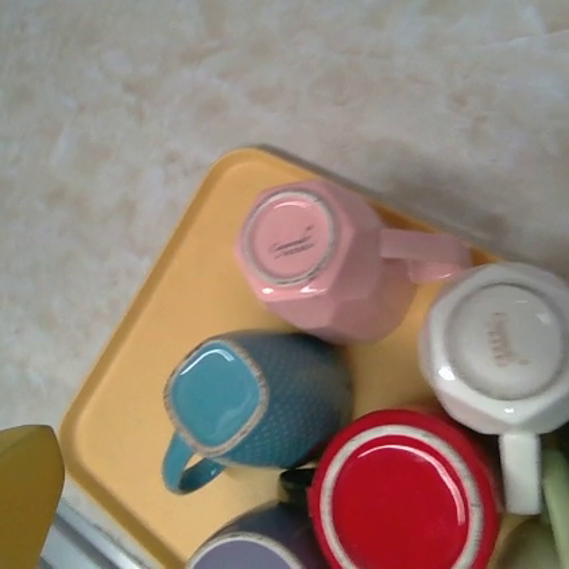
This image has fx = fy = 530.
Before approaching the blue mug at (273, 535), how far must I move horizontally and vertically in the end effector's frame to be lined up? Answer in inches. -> Move the gripper 0.8 in left and 5.9 in down.
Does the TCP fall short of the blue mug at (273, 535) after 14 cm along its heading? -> No.
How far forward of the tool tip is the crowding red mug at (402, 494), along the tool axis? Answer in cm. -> 9.1 cm forward.
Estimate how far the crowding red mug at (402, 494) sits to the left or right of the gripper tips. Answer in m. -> Maybe 0.037 m right.
